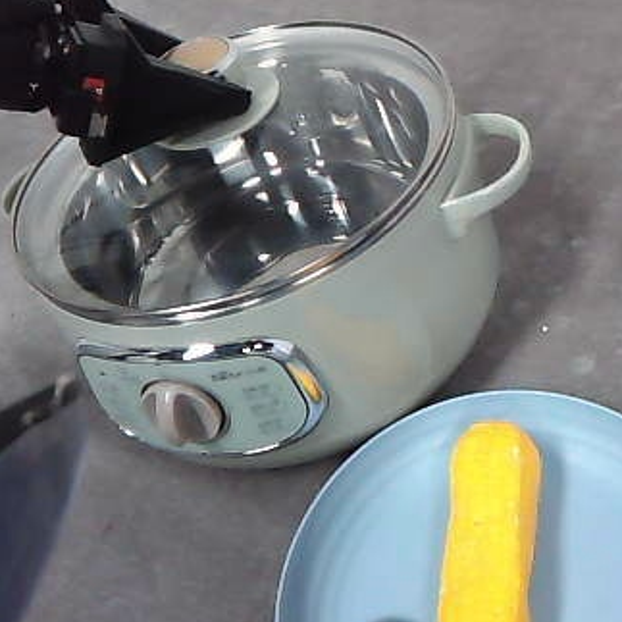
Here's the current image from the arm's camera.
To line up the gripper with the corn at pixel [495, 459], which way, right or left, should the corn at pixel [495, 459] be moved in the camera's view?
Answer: left
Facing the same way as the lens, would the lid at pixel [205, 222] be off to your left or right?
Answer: left
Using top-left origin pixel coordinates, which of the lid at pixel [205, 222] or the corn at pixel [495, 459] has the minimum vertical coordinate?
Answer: the lid
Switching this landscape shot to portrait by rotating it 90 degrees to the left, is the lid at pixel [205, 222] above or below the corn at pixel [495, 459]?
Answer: below
